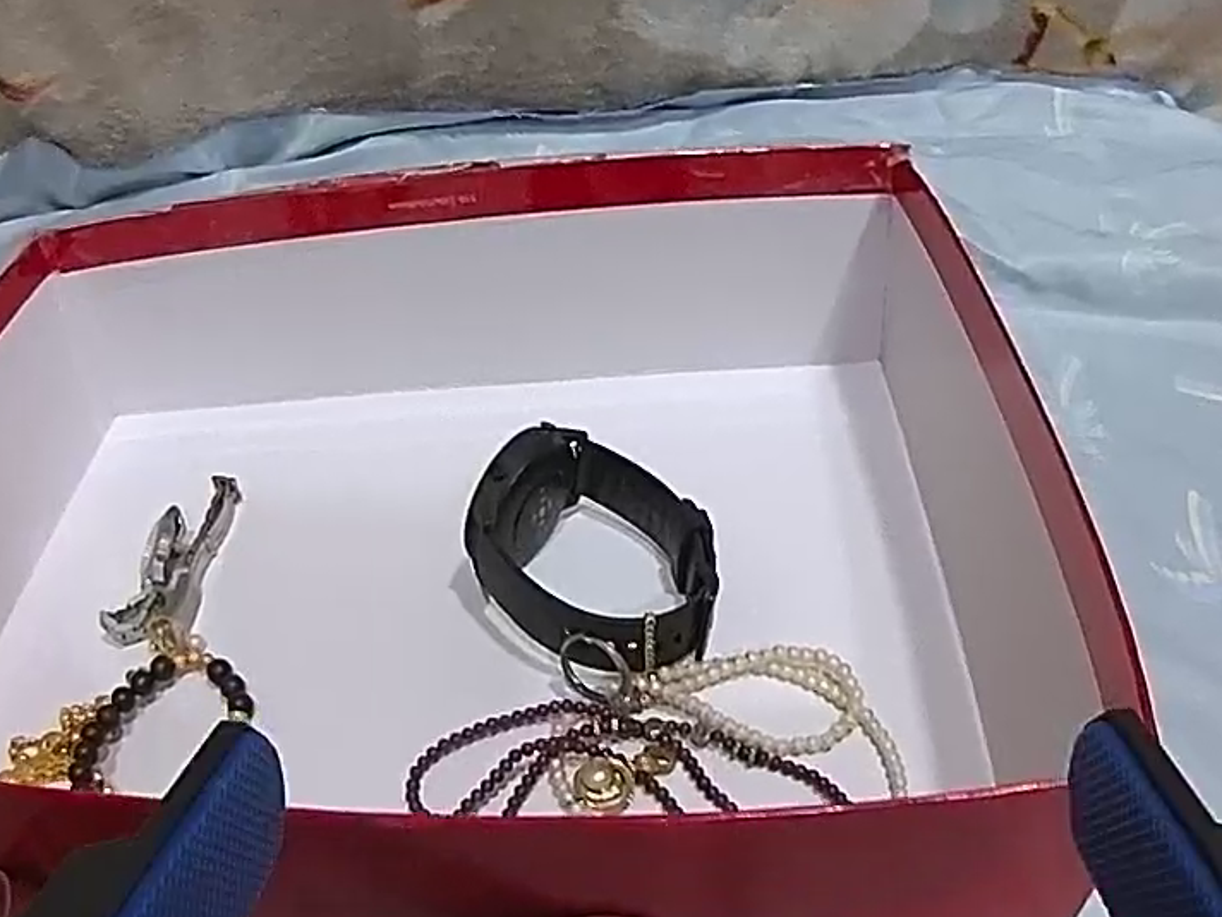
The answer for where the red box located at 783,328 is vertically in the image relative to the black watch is up.
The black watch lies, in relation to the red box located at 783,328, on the left side of it in the image.
